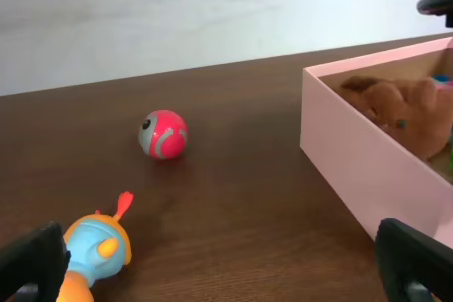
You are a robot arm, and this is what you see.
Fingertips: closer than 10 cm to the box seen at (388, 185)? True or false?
false

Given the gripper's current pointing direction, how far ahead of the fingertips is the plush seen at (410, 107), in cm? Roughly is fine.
about 22 cm

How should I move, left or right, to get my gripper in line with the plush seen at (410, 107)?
right

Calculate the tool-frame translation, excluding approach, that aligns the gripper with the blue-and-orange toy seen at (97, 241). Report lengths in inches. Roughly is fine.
4 in left, then 5 in down

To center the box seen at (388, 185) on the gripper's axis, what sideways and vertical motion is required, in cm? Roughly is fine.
12 cm right, then 8 cm down

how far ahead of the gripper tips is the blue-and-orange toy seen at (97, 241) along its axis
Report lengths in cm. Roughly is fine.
about 11 cm

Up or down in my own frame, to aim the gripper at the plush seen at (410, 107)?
down

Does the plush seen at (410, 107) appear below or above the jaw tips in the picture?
above

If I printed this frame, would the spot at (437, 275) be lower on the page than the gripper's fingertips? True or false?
true

